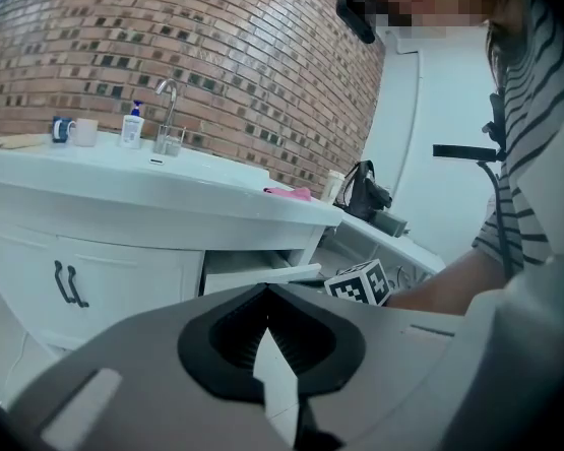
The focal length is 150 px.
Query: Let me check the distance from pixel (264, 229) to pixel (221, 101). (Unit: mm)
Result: 601 millimeters
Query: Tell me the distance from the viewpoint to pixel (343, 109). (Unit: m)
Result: 0.879 meters
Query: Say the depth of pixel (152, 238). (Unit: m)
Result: 0.212 meters
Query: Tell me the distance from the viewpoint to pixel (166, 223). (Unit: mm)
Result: 215 millimeters
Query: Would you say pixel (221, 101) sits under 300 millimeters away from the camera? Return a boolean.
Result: false
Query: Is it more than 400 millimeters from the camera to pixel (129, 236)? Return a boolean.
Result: false
